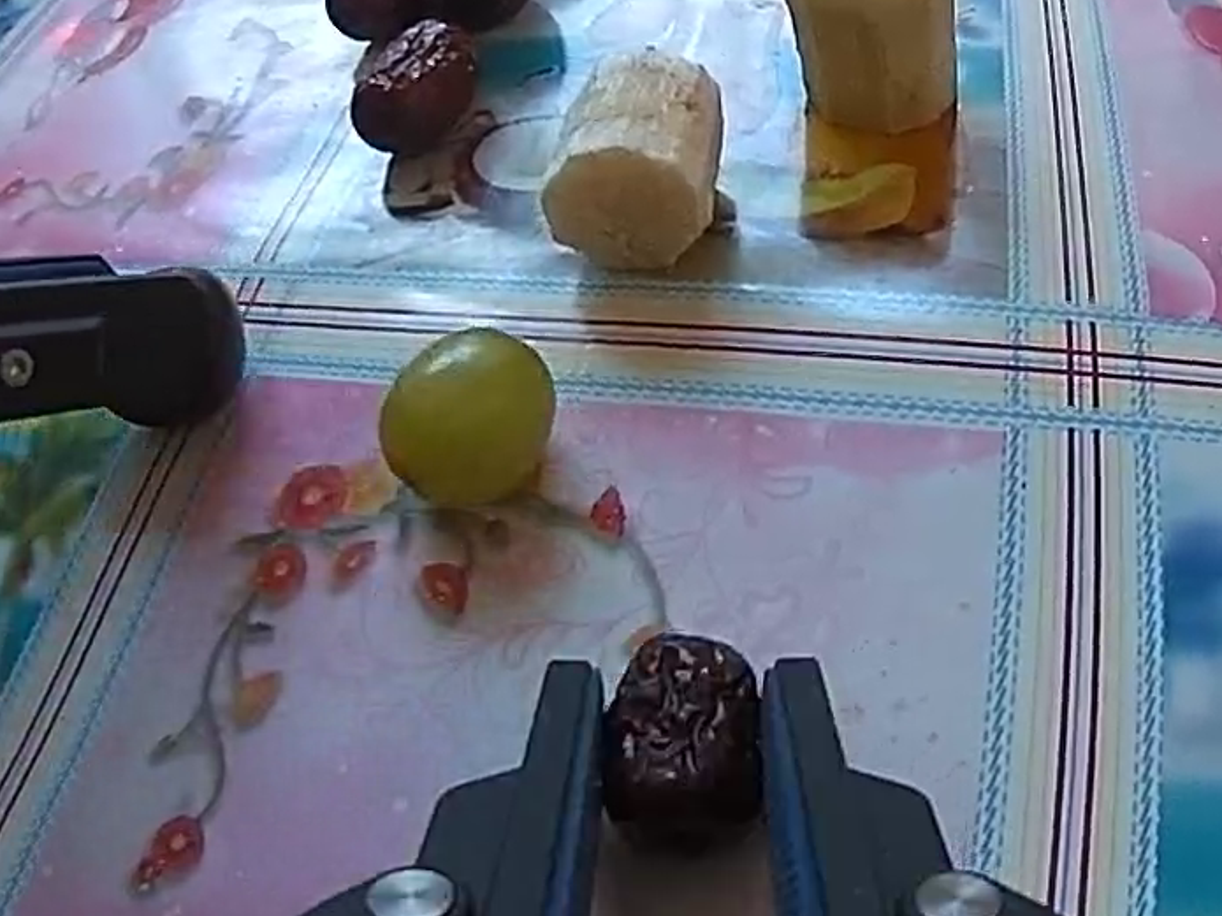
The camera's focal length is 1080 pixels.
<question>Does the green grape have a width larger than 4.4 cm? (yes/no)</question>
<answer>No.</answer>
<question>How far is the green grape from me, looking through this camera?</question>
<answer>Around 14 cm.</answer>
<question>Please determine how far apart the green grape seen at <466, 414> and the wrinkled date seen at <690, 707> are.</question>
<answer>Around 5 cm.</answer>
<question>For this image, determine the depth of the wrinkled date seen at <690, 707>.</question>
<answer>Around 11 cm.</answer>
